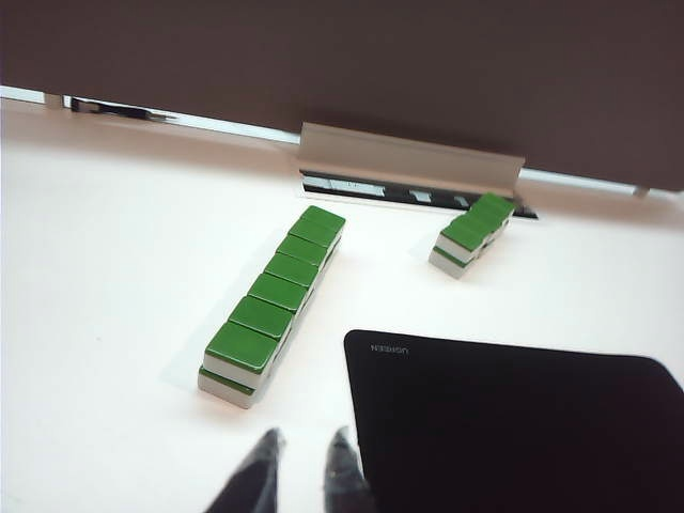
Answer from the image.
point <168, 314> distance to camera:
0.41 metres
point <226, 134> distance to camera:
0.71 metres
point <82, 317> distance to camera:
0.39 metres
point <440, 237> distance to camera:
0.56 metres
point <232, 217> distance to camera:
0.55 metres
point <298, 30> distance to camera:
0.62 metres
